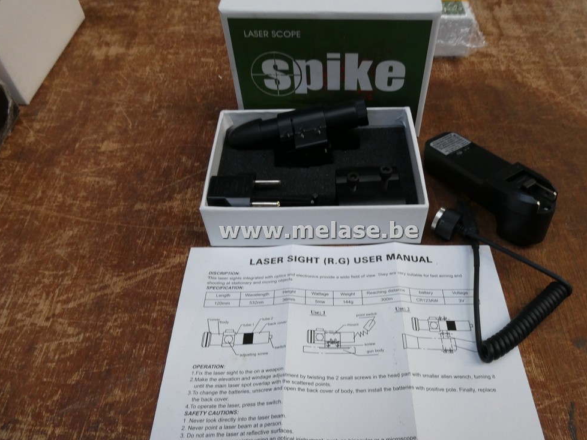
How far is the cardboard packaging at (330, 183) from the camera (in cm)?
34.3
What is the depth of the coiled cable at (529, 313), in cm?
30.3
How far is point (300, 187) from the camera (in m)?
0.32
